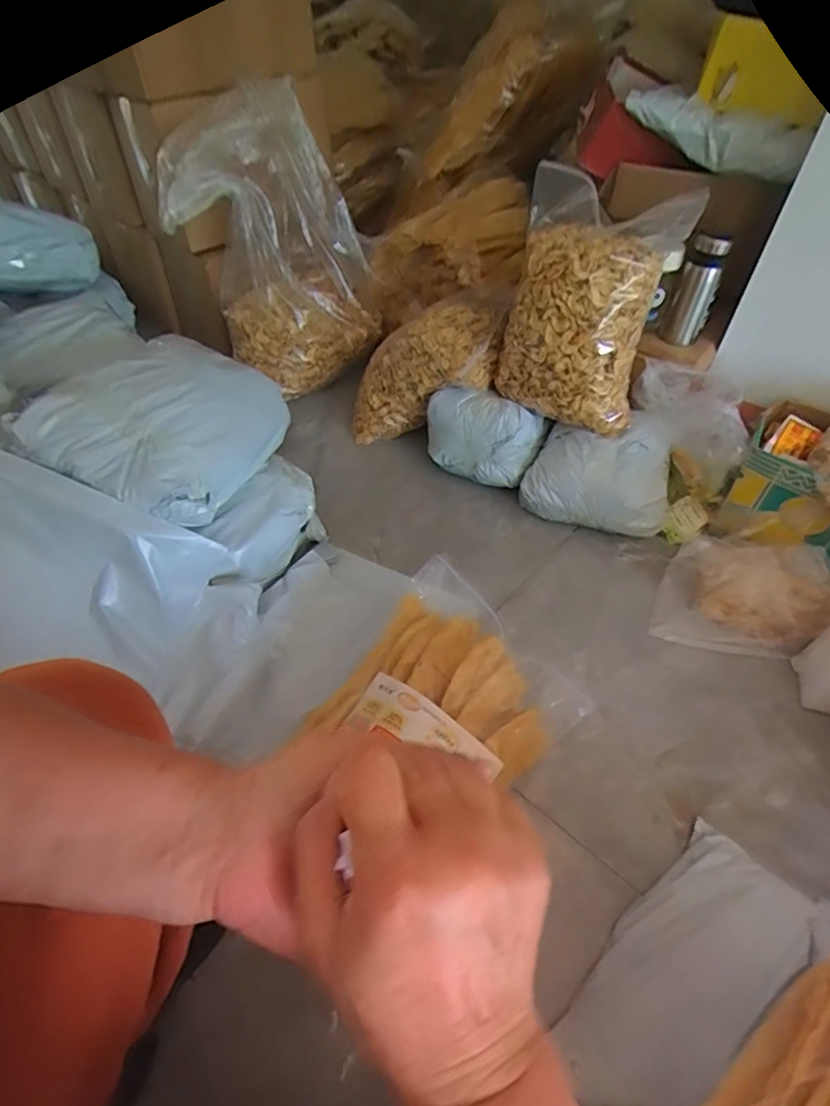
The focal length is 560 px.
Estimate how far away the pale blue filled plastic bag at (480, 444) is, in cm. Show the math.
Opposite edges: (428, 405), (537, 455)
True size ~ 24.1 cm
Size in the image = sqrt((537 - 428)**2 + (455 - 405)**2) = 120 px
Depth = focal length * true size / size in the image = 560 * 24.1 / 120 = 112.5 cm
